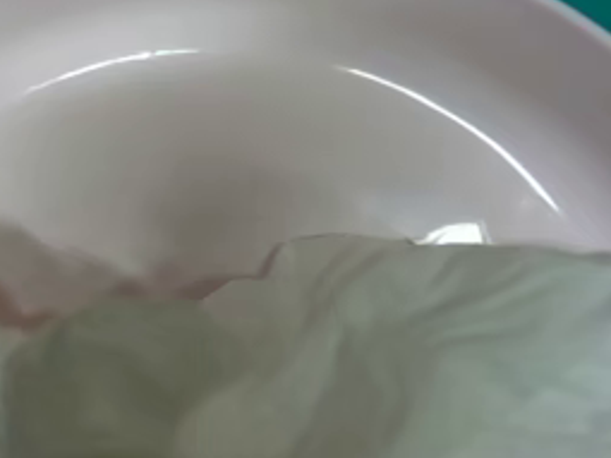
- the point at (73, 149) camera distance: 122 mm
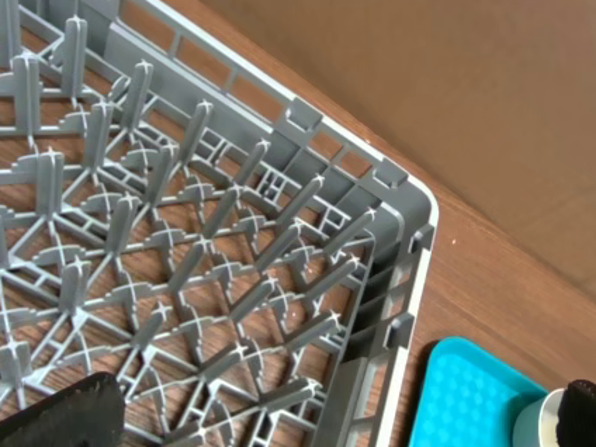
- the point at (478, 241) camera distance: 585 mm
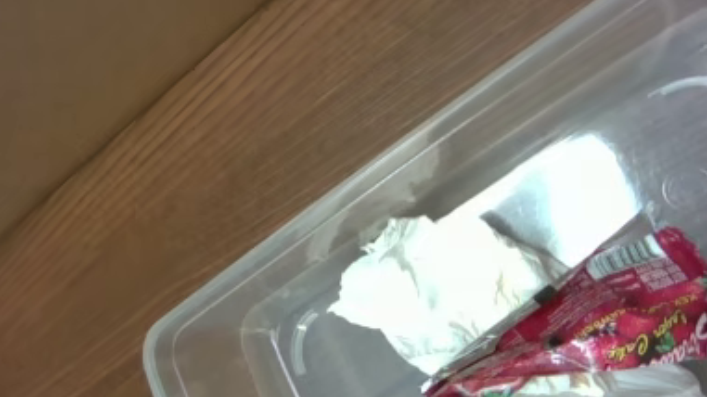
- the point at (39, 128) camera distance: 407 mm
